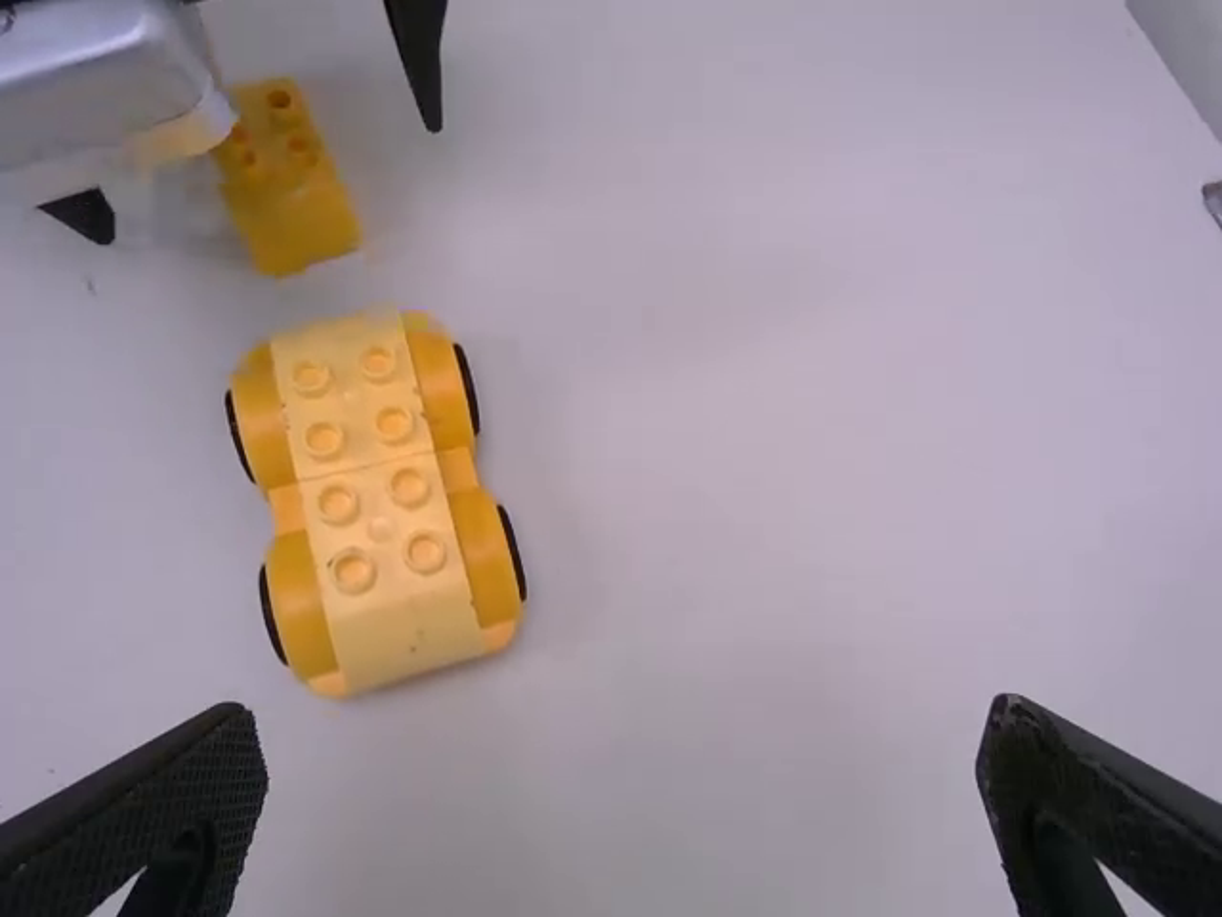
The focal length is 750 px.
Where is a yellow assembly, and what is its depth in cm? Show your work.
Pixel: (392, 581)
Edge pixels: (321, 324), (415, 673)
Apparent size = sqrt((415 - 321)^2 + (673 - 324)^2) = 361 px
Actual size: about 8.8 cm
Depth = focal length * actual size / apparent size = 750 * 8.8 / 361 = 18.3 cm
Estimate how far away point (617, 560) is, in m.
0.22
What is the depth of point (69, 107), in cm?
10.9
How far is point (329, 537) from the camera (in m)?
0.17
